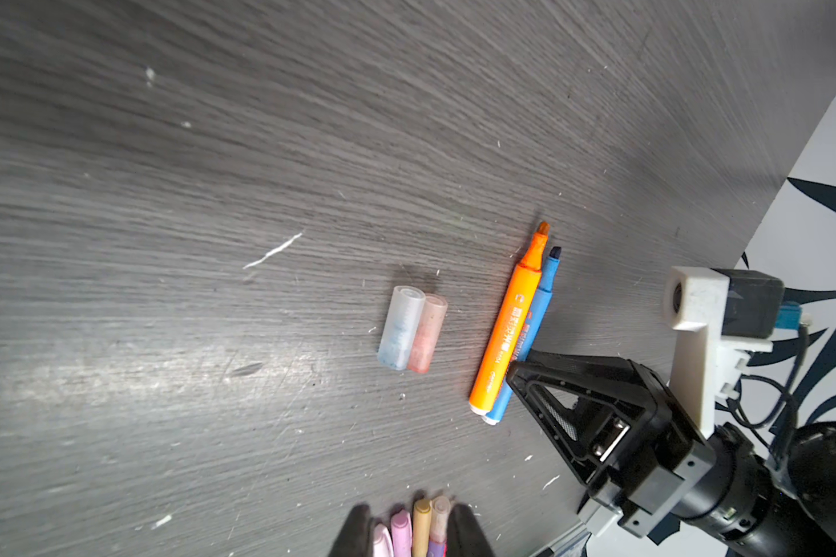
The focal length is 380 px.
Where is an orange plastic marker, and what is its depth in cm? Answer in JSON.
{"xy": [528, 271], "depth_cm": 22.0}
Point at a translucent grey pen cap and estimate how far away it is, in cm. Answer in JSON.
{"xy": [407, 304], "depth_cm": 17.3}
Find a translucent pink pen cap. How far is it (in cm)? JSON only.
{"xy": [399, 522], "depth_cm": 26.3}
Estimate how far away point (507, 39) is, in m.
0.159
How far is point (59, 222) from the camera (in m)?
0.100
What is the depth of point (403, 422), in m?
0.230
